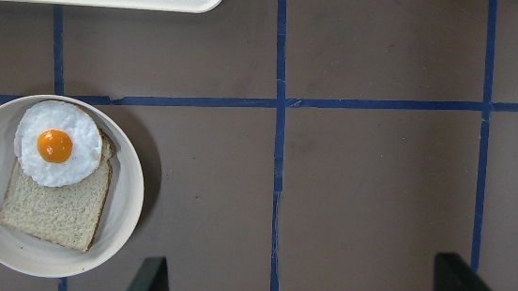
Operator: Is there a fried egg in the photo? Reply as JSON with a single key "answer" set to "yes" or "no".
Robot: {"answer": "yes"}
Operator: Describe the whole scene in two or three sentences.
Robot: A brown surface is marked with a grid of dark blue lines. On the left, a round white plate holds a slice of bread and a fried egg, and the edge of another white object shows at the top. Dark gripper tips are visible along the bottom edge.
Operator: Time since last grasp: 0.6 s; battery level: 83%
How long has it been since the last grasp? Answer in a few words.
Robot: 0.6 s
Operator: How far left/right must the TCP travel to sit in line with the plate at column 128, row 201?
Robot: left by 6.5 in
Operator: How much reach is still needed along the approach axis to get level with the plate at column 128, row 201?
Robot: approximately 12.5 in
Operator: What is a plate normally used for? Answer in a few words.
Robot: Holding or serving food
